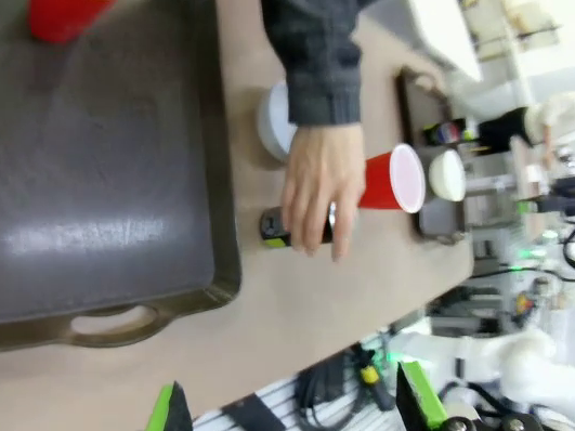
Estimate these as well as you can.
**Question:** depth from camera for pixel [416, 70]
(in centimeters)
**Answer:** 88.2 centimeters

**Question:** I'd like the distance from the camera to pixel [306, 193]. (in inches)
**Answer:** 15.2 inches

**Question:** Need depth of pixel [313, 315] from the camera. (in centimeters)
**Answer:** 55.7 centimeters

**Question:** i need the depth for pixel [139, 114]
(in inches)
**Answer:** 14.8 inches

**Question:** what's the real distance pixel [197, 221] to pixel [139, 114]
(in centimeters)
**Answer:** 13.2 centimeters

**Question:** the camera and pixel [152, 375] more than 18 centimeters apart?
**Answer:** yes

